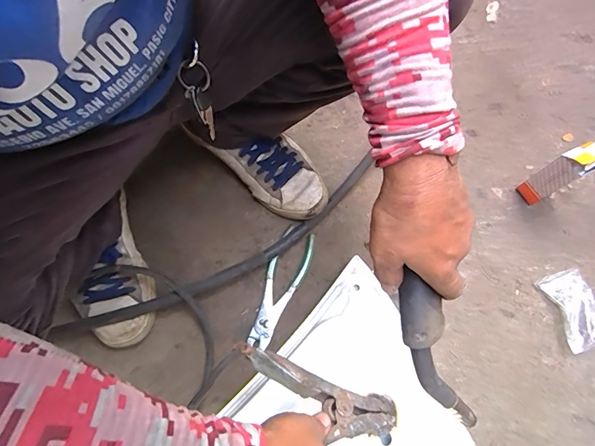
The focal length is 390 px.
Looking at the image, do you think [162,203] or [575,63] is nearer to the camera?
[162,203]

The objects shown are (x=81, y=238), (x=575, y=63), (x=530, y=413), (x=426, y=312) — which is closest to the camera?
(x=426, y=312)

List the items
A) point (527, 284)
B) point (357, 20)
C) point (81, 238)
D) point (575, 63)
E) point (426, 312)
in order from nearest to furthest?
point (357, 20) → point (426, 312) → point (81, 238) → point (527, 284) → point (575, 63)

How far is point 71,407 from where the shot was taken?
0.652 ft

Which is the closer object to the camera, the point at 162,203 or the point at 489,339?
the point at 489,339

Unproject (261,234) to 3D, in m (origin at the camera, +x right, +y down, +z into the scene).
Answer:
(-0.055, 0.017, 0.607)

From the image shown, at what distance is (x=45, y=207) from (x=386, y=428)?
0.39 metres

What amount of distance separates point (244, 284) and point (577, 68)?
730mm

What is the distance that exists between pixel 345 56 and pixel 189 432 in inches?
9.96

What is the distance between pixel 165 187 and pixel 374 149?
468 millimetres

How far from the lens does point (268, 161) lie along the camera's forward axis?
0.58 m

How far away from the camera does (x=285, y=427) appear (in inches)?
11.54

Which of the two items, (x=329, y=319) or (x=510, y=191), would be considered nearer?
(x=329, y=319)

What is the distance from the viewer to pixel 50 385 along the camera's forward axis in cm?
19.9

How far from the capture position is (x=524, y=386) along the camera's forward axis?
0.54 m

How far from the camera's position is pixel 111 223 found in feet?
1.60

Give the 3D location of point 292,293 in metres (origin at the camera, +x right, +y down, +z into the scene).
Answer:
(-0.006, 0.104, 0.577)

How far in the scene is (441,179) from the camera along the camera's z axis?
0.25 m

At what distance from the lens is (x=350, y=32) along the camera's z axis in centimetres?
23.7

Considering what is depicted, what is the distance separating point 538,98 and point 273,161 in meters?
0.51

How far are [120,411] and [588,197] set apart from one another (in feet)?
2.37

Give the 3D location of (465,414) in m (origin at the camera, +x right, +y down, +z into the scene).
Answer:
(0.169, 0.193, 0.380)

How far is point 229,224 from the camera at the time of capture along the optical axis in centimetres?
61.6
